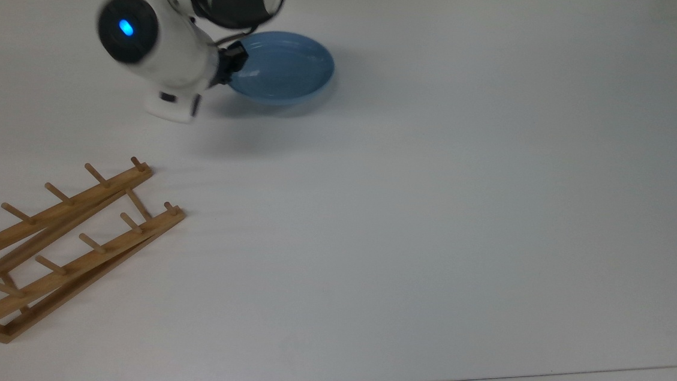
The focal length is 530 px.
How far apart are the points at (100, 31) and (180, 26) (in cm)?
8.1
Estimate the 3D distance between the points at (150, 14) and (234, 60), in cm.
29.1
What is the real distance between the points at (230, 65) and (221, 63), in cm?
10.0
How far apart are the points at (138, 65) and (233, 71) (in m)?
0.29
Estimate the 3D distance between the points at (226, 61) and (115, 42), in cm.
25.0
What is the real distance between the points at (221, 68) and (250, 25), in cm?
15.9
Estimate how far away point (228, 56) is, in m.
0.81
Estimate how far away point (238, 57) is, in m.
0.83
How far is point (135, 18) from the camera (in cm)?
55.2
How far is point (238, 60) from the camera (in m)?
0.83
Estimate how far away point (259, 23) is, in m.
0.63
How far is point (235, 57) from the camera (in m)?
0.83
